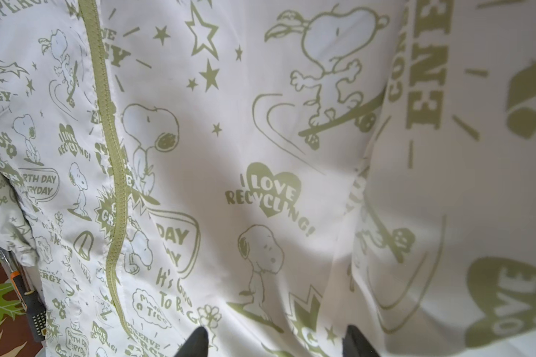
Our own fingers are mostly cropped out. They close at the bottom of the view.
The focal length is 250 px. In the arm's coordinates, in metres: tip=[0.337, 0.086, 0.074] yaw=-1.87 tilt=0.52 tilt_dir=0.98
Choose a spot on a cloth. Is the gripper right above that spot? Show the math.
Cloth: pixel (276, 164)
Going straight down, the gripper lands at: (322, 266)
Offset right in the image: about -0.030 m
Offset up in the image: about 0.053 m
Image right, in the arm's axes = (cos(yaw), sin(yaw)) = (cos(-1.87), sin(-1.87)) = (-0.295, -0.956)
Image up, in the arm's axes = (-sin(yaw), cos(yaw)) = (0.956, -0.295)
Move = offset right * image right + offset up * image up = -0.030 * (-0.295, -0.956) + 0.053 * (0.956, -0.295) = (0.060, 0.013) m
Goal = tip + move = (0.337, 0.086) + (0.060, 0.013) = (0.397, 0.099) m
Length of the move = sqrt(0.060^2 + 0.013^2) = 0.061 m
Lined up (within 0.02 m)? 0.061 >= 0.02, so no
